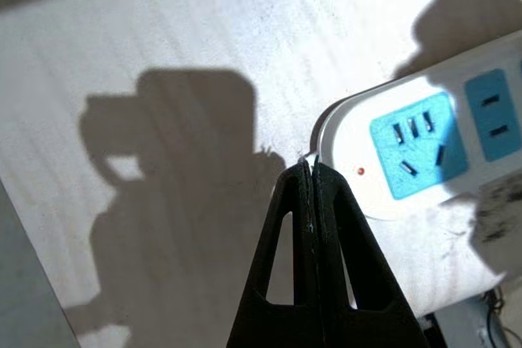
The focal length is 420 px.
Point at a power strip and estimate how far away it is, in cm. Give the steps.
Location: (445, 129)
Endpoints: (470, 50), (518, 169)
Size in the image = sqrt((518 - 470)^2 + (169 - 50)^2) = 128 px
True size: about 6.0 cm
Depth = focal length * true size / size in the image = 420 * 6.0 / 128 = 19.7 cm
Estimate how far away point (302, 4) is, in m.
0.200
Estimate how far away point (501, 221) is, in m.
0.227
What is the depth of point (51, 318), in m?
0.928
